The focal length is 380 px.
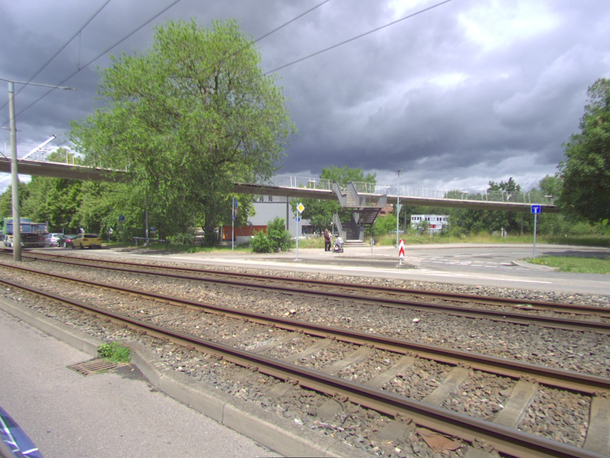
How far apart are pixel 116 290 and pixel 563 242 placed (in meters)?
36.7

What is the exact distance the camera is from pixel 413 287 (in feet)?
30.0

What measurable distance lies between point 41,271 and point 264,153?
64.8ft

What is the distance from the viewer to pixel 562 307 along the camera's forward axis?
6.70 meters

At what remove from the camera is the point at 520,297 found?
7.72 metres

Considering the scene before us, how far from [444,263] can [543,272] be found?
5.40 m

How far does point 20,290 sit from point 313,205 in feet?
178

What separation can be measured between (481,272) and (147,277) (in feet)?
40.1

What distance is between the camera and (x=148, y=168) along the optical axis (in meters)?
27.7

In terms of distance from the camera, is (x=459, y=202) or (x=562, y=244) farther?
(x=459, y=202)

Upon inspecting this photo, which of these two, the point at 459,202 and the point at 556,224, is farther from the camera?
the point at 556,224

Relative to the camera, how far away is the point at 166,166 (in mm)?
27602

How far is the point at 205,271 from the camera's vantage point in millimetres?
13533

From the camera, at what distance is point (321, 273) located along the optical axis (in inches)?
534

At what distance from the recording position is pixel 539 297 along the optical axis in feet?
24.6

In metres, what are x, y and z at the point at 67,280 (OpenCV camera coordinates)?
(-7.81, 1.64, 12.43)

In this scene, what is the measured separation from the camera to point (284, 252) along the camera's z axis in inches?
1150

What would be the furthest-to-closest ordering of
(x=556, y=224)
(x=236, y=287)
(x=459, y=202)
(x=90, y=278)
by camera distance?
(x=556, y=224), (x=459, y=202), (x=90, y=278), (x=236, y=287)

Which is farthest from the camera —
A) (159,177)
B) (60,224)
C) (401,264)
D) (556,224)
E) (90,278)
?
(556,224)

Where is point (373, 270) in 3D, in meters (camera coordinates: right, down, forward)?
(2.70, 1.59, 15.05)

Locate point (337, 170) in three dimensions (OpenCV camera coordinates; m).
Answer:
(5.84, -10.36, 69.02)

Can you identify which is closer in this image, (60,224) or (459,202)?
(459,202)

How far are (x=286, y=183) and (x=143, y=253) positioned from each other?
15.0 meters
